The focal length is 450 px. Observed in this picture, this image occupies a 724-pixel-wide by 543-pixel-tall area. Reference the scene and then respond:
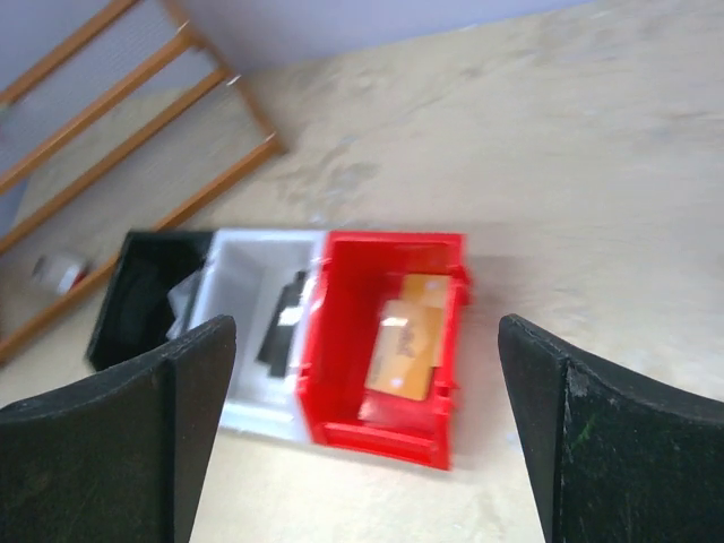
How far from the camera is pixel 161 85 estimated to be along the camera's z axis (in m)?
0.608

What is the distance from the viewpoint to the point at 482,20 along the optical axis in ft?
1.685

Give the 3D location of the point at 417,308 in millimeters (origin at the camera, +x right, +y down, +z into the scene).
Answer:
(46, 29, 418)

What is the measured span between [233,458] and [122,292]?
20.9cm

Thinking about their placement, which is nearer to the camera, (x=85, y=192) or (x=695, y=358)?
(x=695, y=358)

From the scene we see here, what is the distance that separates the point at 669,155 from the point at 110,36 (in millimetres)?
604

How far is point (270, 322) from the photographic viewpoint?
463 mm

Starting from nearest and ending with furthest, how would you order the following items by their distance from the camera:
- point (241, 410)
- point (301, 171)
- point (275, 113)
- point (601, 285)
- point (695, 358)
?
point (695, 358)
point (601, 285)
point (241, 410)
point (301, 171)
point (275, 113)

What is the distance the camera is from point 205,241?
17.24 inches

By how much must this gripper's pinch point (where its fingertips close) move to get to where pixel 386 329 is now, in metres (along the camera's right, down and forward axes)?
(0.017, 0.033, 0.270)

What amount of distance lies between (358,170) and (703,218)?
33.0 centimetres

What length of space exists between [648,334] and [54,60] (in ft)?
2.167

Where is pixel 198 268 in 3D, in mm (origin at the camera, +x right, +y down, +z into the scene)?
(-203, -10, 526)

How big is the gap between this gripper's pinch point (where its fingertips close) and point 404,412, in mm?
264

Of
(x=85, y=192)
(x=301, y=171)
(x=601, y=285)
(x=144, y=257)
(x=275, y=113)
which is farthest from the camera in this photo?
(x=85, y=192)

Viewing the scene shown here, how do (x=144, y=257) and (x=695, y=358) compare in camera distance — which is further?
(x=144, y=257)

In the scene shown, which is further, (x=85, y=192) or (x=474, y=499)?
(x=85, y=192)

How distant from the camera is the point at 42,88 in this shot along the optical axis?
19.96 inches

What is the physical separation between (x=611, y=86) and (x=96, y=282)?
0.625m

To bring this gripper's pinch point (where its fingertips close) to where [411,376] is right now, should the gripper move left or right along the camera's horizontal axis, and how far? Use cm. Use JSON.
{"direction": "right", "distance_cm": 3.8}

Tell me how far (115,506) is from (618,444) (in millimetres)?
92

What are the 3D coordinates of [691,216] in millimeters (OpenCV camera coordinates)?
(273, -52, 372)

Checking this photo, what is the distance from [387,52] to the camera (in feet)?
1.805

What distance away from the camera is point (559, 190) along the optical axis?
41.8 centimetres

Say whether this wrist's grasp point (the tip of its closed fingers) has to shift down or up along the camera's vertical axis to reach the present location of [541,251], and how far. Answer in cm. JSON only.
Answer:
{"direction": "up", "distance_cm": 3.9}

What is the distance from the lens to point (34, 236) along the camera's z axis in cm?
65.0

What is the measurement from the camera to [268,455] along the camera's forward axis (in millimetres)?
424
